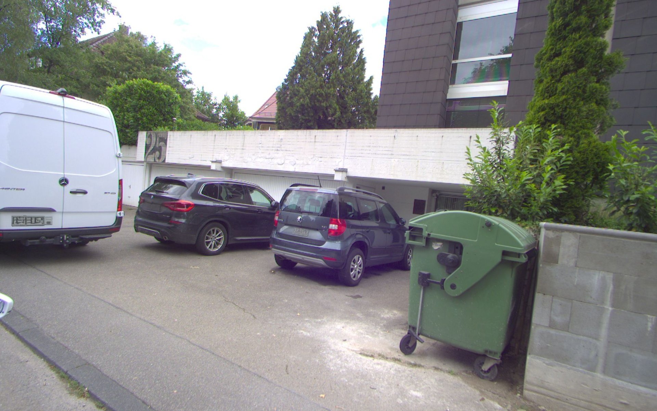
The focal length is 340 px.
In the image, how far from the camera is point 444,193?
11187 millimetres

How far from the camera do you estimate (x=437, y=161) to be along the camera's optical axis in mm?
8566

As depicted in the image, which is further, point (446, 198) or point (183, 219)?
point (446, 198)

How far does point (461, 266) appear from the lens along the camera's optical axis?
3.00 metres

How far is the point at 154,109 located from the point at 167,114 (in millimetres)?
706

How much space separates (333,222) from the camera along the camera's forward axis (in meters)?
5.68

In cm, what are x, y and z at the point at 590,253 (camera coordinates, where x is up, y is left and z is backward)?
(-29, -202, -262)

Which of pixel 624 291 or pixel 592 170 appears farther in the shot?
pixel 592 170

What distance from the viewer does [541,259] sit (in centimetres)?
319

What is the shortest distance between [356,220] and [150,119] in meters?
13.6

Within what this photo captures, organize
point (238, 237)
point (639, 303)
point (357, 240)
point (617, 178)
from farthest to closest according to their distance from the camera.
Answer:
point (238, 237), point (357, 240), point (617, 178), point (639, 303)

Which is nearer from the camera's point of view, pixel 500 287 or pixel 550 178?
pixel 500 287

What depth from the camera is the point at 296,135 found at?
10881 millimetres

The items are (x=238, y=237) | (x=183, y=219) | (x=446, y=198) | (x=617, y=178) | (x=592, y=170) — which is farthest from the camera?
(x=446, y=198)

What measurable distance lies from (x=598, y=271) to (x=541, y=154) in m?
2.33

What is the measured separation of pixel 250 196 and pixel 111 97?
13201 millimetres

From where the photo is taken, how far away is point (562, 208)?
14.3ft

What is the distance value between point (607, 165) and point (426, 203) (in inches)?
271

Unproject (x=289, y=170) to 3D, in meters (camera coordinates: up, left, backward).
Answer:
(1.38, 1.31, -10.99)

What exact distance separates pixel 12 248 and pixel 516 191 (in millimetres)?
8432

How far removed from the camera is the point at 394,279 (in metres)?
6.98

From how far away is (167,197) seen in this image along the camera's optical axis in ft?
22.0

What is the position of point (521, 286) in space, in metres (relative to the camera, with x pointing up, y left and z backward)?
(-0.64, -1.76, -3.11)
